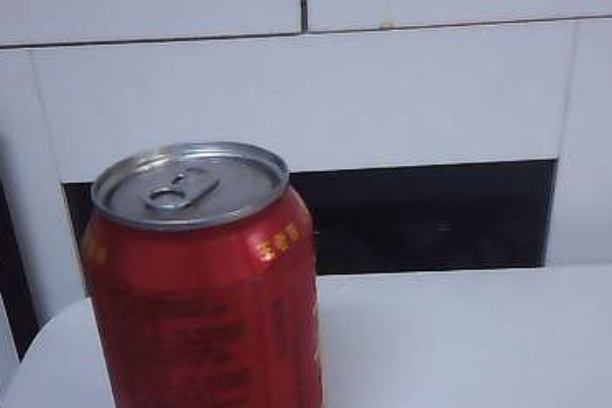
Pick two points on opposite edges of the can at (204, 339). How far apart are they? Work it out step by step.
Physical size ≈ 6.1 cm
Endpoints: (102, 347), (317, 332)
Size in pixels = √((317 - 102)² + (347 - 332)²) = 216 px
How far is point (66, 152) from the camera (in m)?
0.38
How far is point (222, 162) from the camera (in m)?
0.21
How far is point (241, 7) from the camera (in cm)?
33.7
